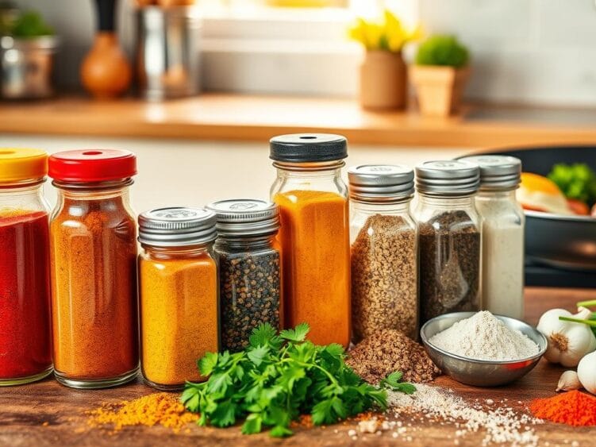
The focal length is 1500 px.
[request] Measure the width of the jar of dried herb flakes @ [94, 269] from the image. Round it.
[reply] approximately 0.05 m
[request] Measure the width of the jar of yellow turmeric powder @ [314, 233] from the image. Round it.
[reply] approximately 0.04 m
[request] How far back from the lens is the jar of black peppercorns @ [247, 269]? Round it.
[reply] approximately 0.85 m
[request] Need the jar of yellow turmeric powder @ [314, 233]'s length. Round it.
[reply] approximately 0.12 m
